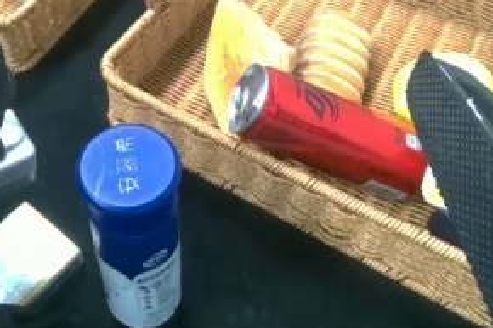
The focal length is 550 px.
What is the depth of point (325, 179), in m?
0.409
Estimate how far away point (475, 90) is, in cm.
10.5
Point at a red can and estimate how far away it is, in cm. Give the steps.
Location: (318, 130)
Opposite edges: (234, 93), (422, 174)
Apparent size = sqrt((422 - 234)^2 + (174 - 93)^2) = 205 px
Real size: about 14.9 cm
Depth = focal length * real size / apparent size = 550 * 14.9 / 205 = 40.0 cm
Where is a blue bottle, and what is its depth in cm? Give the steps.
Location: (130, 162)
Opposite edges: (92, 226), (177, 226)
Apparent size = 177 - 92 = 85 px
Real size: about 4.3 cm
Depth = focal length * real size / apparent size = 550 * 4.3 / 85 = 27.8 cm
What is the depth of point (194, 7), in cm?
54.4
